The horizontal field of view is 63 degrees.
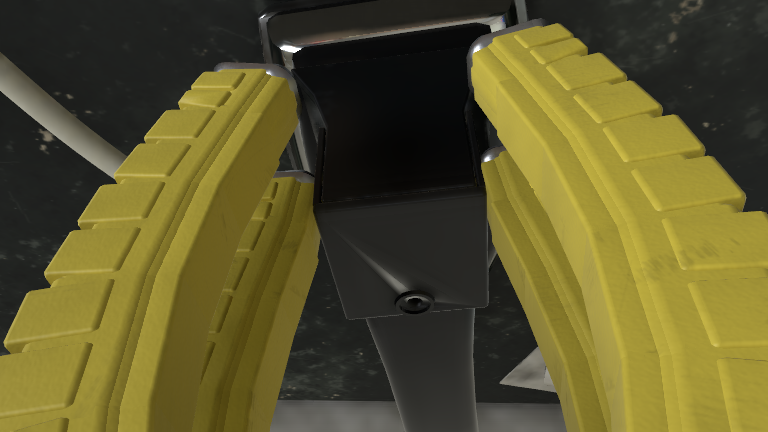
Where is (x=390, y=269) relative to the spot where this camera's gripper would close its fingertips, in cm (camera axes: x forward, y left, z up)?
(1.8, 0.0, -3.1)

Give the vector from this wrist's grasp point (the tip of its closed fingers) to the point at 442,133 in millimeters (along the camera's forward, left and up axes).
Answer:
(14, -13, 4)

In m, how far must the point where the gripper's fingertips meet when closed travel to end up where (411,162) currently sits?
0.010

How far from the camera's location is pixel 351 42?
0.203m

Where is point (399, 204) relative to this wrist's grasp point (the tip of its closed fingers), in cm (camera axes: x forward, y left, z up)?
(0.0, -0.2, -1.5)

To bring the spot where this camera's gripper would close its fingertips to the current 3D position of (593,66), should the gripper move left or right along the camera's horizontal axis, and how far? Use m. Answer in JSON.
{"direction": "right", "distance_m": 0.036}

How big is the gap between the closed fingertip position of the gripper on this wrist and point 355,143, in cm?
1.8

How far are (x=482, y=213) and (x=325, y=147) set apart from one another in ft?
0.146

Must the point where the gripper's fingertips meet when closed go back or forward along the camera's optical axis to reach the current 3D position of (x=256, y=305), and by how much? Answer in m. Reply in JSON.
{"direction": "back", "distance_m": 0.022}

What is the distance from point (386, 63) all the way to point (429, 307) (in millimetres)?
72

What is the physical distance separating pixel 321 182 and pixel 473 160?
3.8 cm

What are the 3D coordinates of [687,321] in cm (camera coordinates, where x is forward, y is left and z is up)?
(7.1, -3.4, -1.2)

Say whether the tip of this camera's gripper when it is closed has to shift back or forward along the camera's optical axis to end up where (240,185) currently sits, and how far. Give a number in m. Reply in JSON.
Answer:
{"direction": "back", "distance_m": 0.033}

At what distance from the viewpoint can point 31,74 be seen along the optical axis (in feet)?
0.803

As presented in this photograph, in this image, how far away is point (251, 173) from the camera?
0.383 ft

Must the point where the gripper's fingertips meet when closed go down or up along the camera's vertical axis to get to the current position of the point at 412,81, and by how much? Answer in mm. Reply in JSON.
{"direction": "up", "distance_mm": 20}

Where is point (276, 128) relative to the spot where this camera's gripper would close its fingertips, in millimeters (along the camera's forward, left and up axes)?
(-18, 24, 0)

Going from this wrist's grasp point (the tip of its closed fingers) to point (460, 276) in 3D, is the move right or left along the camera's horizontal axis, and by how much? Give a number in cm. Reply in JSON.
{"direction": "right", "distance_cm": 1.9}

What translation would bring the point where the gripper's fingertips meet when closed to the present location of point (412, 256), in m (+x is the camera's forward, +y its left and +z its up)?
(0.014, -0.006, -0.028)

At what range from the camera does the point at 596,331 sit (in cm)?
8.3
